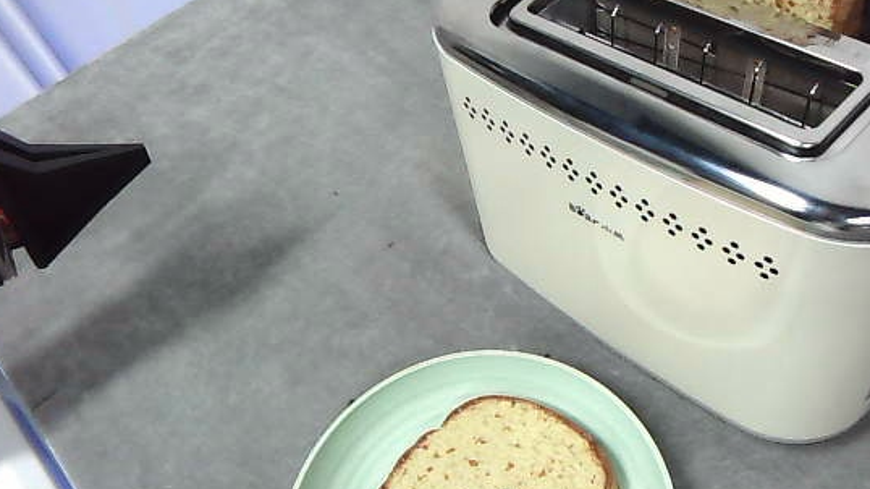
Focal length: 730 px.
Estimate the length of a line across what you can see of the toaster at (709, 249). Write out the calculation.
Physical size ≈ 18.8 cm
Endpoints: (709, 12), (709, 408)
Apparent size = 408 - 12 = 396 px
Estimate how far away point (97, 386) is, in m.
0.486
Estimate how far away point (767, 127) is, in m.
0.261
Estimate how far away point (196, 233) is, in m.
0.550
